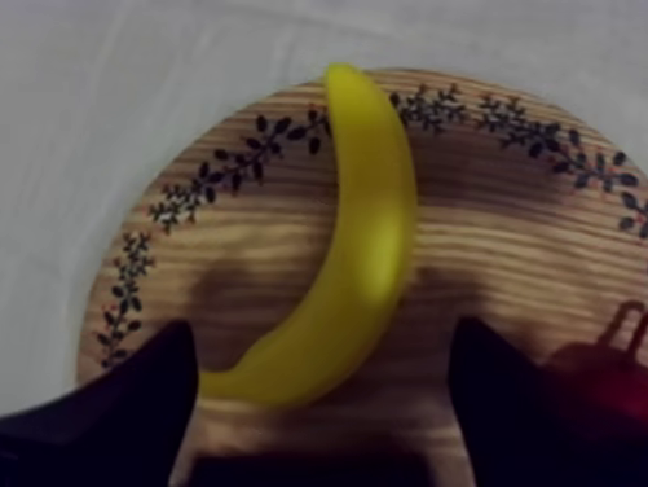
Find a banana and give the pixel. x=367, y=220
i need the depth for the round wooden board located at x=502, y=220
No need to be exact. Approximately 20 centimetres
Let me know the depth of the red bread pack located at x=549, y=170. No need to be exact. Not in view
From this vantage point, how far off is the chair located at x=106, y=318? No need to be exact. Chair not visible
